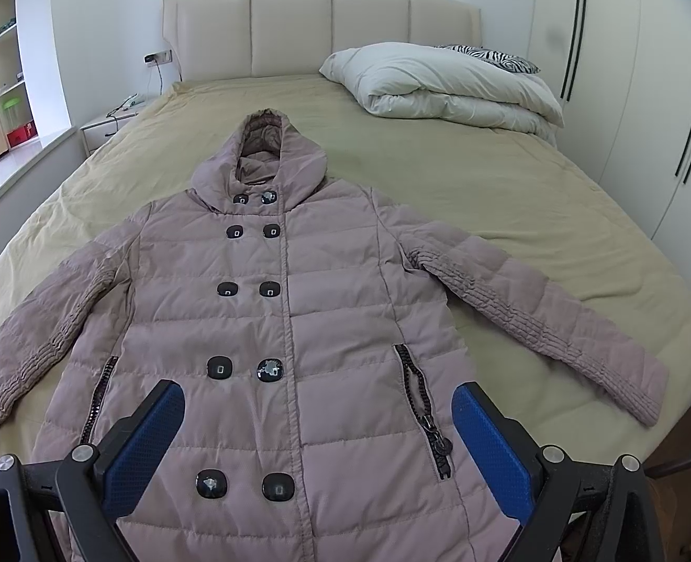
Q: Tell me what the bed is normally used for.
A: Sleeping and resting
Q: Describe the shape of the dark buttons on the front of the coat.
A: Rounded squares
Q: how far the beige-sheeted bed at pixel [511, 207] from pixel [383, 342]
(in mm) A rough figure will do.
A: 541 mm
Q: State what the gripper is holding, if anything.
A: The gripper isn't holding anything; its jaws are open.
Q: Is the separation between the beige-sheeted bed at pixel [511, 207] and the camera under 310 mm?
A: no
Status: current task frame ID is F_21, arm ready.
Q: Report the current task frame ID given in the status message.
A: The current task frame ID is F_21.
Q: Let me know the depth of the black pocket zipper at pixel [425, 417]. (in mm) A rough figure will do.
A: 302 mm
